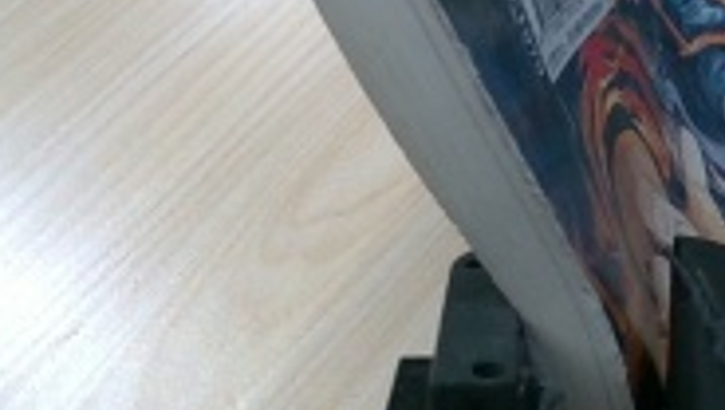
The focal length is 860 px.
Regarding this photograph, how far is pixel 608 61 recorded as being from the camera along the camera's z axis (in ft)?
0.356

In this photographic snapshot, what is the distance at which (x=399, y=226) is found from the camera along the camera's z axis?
21.2 centimetres

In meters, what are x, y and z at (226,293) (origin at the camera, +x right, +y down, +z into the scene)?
(-0.032, 0.022, 0.221)

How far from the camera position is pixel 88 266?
0.818 ft

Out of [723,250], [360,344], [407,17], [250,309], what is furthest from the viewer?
[250,309]

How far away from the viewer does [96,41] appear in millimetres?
337

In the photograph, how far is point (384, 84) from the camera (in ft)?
0.243

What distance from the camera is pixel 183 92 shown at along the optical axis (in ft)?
0.955

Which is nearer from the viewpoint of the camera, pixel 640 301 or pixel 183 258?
pixel 640 301

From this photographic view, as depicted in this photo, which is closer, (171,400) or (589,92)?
(589,92)

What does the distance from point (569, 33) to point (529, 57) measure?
14 millimetres

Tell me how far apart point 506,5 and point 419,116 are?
0.016m

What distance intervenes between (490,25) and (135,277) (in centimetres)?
17.8

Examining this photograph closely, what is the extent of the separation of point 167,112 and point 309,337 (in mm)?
115

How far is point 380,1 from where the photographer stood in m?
0.071

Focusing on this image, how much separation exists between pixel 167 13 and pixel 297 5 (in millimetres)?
56

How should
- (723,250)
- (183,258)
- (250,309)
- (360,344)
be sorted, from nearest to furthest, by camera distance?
(723,250), (360,344), (250,309), (183,258)

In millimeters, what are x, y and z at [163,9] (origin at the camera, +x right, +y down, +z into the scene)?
(-70, -71, 335)

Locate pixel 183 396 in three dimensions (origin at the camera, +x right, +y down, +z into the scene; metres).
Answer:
(-0.039, 0.044, 0.203)

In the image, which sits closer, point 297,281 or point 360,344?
point 360,344

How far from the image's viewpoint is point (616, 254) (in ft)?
0.291

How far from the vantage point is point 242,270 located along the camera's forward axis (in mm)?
223

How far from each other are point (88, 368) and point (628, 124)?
0.520ft
